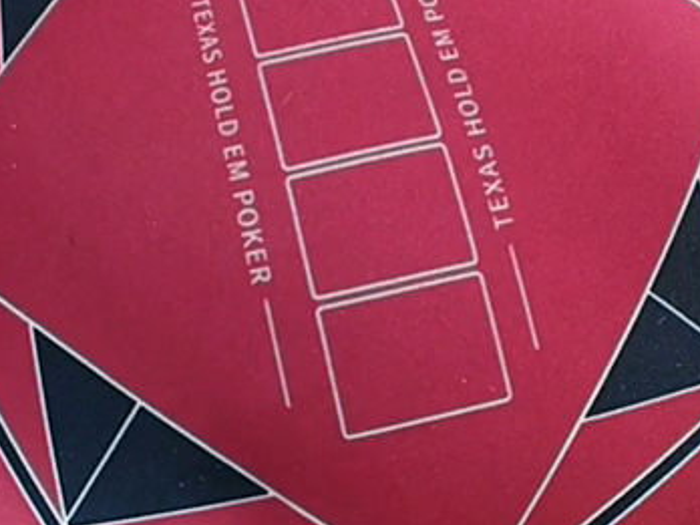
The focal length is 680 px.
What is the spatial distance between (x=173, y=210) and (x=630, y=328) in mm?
131

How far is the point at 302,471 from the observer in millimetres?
170

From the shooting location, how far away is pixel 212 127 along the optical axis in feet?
0.624

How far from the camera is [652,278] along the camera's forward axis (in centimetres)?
18.3

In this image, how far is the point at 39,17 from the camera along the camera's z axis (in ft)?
0.654

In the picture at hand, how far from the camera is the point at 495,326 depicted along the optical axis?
0.179 meters

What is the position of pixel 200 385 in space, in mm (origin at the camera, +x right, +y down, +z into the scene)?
(-39, 32, 175)

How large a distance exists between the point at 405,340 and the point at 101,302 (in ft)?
0.272

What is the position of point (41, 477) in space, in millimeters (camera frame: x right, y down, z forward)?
(-84, 59, 168)

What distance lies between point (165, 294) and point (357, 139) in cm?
6.8

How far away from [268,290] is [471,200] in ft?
0.199

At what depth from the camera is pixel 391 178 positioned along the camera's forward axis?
0.188 m

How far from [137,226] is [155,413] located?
0.052m

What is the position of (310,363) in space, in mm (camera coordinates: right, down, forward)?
(-10, 26, 176)

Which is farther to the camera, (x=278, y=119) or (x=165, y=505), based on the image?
(x=278, y=119)

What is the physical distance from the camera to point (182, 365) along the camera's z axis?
0.176 metres

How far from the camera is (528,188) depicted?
18.8 centimetres

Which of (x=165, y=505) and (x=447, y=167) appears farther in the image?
(x=447, y=167)

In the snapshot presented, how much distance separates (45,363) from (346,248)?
0.293 ft

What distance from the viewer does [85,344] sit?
0.579 ft
